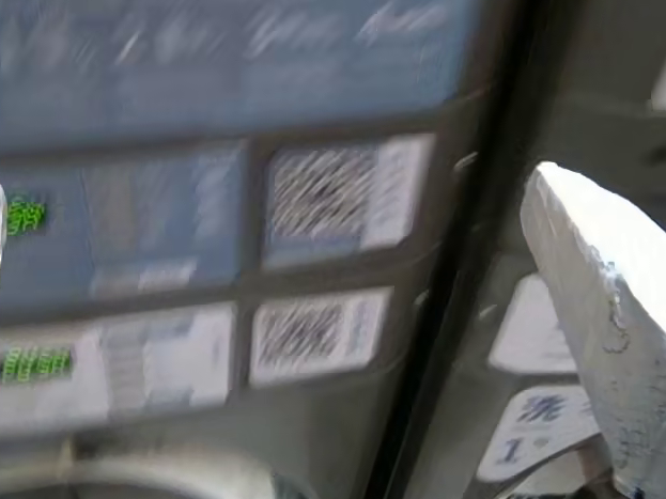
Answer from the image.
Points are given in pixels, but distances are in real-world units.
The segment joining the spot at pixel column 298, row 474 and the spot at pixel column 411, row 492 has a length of 15.7 cm.
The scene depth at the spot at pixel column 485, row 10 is 38.3 cm.
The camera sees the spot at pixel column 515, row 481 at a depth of 77.1 cm.
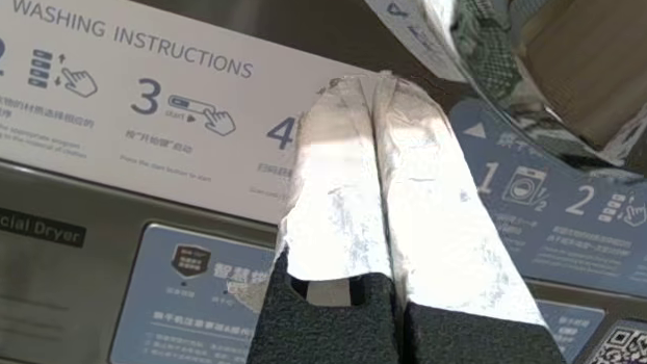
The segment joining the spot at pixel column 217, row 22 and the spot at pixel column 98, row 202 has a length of 11.2 cm.
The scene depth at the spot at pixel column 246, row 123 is 31.8 cm.
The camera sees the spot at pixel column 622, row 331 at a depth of 44.6 cm.
